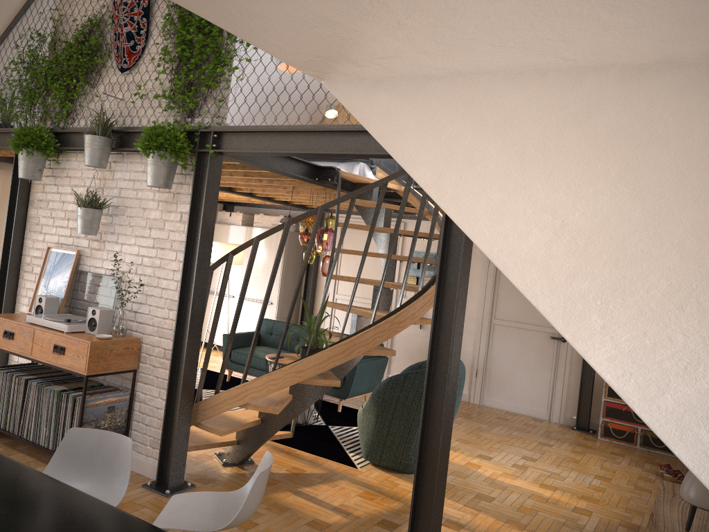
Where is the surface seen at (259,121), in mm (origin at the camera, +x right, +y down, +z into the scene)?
(-1375, -1721, 8927)

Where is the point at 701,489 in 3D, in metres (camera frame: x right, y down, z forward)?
(1.59, 1.14, 2.81)

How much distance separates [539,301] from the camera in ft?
4.22

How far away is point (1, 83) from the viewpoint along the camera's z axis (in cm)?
578

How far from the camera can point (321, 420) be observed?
6388 millimetres

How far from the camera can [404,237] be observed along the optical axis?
28.9ft

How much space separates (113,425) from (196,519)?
2237 mm

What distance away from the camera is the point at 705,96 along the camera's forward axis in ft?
3.81

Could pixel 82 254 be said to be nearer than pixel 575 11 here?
No

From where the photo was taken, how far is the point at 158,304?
4.51m

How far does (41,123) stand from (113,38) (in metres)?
1.00

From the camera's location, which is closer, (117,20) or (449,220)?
(449,220)

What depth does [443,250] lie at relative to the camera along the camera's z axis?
131 inches

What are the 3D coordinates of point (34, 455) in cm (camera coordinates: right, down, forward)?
(-238, 160, 456)

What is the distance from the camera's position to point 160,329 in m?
4.48

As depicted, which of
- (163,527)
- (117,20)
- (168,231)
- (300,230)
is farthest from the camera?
(300,230)

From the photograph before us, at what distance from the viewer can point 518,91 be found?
1.35m

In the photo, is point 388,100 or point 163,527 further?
point 163,527

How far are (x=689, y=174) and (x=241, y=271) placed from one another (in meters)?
8.71

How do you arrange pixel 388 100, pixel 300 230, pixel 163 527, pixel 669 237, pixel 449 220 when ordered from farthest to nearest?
pixel 300 230, pixel 449 220, pixel 163 527, pixel 388 100, pixel 669 237

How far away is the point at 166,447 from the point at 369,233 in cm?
207

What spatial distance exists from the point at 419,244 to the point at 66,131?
4.97m

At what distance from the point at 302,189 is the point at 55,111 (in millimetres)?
2492
